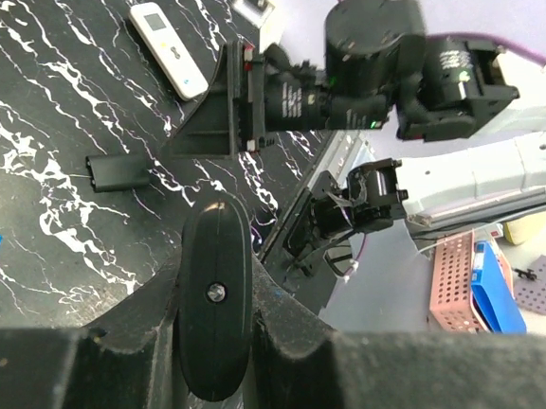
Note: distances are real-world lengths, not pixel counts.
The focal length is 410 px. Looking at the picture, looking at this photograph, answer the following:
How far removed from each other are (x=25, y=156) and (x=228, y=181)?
25.7 cm

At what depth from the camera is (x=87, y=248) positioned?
36.9cm

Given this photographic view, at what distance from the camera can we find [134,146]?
0.447 meters

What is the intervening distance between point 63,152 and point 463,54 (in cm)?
36.9

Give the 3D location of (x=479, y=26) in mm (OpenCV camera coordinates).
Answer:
(319, -279, 679)

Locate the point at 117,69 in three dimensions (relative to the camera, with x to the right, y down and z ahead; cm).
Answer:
(-18.3, -15.9, 46.2)

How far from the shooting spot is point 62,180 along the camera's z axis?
371 millimetres

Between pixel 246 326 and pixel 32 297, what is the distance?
0.309 m

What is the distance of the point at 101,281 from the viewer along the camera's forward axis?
370mm

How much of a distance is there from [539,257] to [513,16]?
2621 millimetres

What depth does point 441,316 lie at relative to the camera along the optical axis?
852 mm

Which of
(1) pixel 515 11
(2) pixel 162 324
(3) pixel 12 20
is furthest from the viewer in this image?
(1) pixel 515 11

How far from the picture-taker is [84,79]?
42.4cm

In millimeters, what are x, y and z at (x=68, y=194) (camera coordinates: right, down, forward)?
(-196, -10, 371)

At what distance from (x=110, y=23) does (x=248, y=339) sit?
19.69 inches

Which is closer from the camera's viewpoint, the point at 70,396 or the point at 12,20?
the point at 70,396

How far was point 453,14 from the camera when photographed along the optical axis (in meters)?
0.679

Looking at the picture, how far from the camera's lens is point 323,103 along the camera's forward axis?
0.364 m

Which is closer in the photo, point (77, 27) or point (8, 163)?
point (8, 163)

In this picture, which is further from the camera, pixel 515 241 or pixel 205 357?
pixel 515 241

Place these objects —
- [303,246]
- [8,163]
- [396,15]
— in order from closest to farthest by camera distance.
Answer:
[396,15] < [8,163] < [303,246]

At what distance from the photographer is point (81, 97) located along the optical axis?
414 mm

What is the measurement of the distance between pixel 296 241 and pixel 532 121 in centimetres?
31.0
